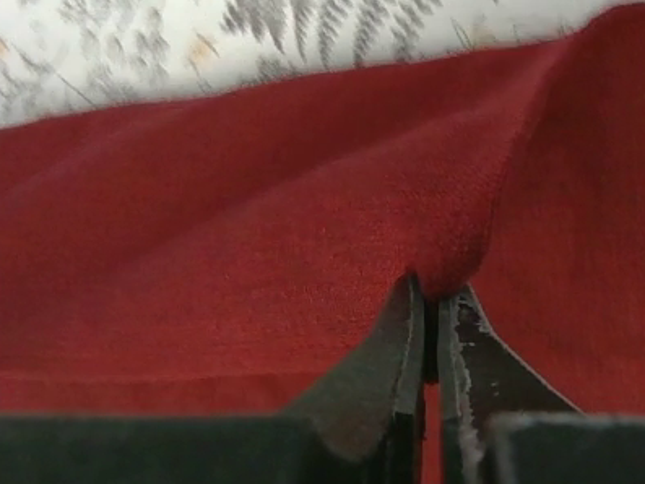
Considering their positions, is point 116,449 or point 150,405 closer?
point 116,449

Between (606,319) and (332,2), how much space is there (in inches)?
6.45

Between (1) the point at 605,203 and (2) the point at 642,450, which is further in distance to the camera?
(1) the point at 605,203

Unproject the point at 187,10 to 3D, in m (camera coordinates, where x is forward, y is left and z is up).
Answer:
(0.341, 0.063, 0.110)

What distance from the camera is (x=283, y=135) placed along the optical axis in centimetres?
27.8

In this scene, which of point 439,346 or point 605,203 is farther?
point 605,203

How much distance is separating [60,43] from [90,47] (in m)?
0.029

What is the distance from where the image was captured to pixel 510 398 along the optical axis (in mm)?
80

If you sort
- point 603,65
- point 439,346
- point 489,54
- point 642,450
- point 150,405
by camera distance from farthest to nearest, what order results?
point 150,405, point 489,54, point 603,65, point 439,346, point 642,450

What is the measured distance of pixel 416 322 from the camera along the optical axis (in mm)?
112

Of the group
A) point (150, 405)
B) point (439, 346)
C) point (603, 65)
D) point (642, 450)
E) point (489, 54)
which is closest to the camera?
point (642, 450)

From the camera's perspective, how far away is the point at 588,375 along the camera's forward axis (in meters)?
0.227

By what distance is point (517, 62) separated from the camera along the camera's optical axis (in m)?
0.227

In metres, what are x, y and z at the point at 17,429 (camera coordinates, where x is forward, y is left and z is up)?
(0.037, 0.015, -0.009)

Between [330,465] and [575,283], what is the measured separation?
0.662 ft

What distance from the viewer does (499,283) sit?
0.237 metres

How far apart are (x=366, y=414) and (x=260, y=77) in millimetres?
257

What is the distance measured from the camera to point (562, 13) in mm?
219

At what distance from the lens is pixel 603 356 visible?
0.733ft

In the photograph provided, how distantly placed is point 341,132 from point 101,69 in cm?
18.8

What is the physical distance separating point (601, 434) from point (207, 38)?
12.92 inches

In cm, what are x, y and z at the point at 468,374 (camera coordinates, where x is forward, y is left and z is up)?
(8.9, -1.9, -1.7)

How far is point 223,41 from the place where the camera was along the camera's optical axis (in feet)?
1.079
